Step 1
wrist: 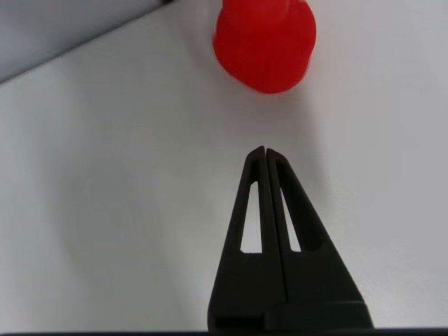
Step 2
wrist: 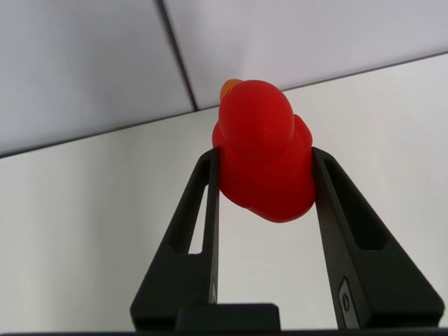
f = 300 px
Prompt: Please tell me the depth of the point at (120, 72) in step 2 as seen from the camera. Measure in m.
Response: The point at (120, 72) in step 2 is at a depth of 0.223m.

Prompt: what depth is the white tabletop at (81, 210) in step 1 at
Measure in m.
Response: The white tabletop at (81, 210) in step 1 lies at roughly 0.180m from the camera.

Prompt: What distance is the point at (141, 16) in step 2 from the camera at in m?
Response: The distance between the lens and the point at (141, 16) in step 2 is 0.174m.

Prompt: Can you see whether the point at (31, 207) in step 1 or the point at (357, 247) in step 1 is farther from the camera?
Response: Between the point at (357, 247) in step 1 and the point at (31, 207) in step 1, the one that lies farther from the camera is the point at (31, 207) in step 1.

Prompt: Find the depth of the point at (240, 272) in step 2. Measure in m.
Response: The estimated depth of the point at (240, 272) in step 2 from the camera is 0.266m.

